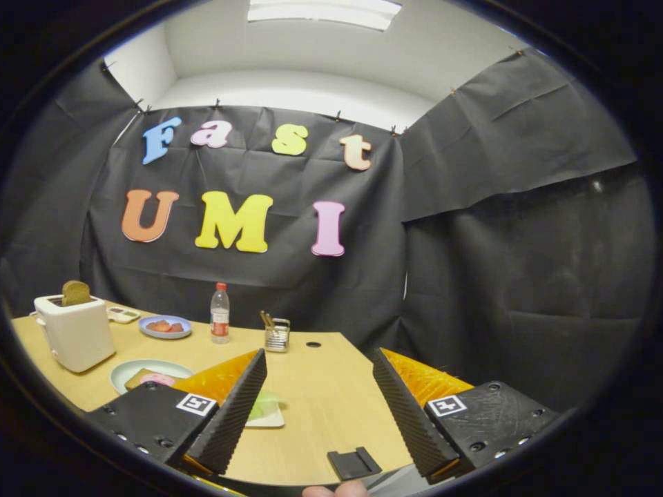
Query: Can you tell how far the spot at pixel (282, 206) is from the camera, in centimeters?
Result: 108.9 cm
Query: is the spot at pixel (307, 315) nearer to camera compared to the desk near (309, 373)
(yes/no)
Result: No
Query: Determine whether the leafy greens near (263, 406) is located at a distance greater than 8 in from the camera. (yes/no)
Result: Yes
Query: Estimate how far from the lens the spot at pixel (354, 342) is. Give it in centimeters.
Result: 109.3 cm
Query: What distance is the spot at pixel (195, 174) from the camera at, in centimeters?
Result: 96.2 cm
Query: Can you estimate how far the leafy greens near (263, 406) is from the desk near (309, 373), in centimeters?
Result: 22.2 cm
